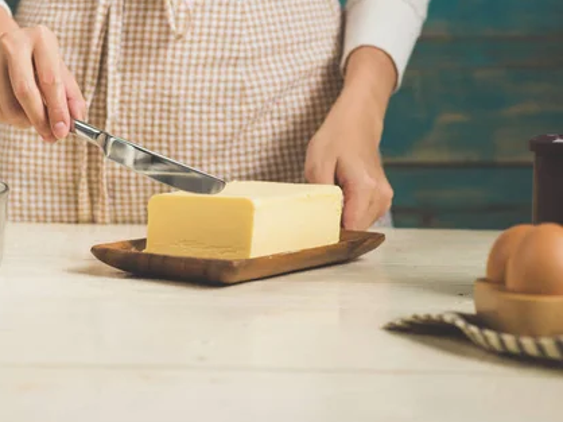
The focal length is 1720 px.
longest side of the block of butter: 0.6ft
the brown egg located at (505,251) camera depth: 4.3ft
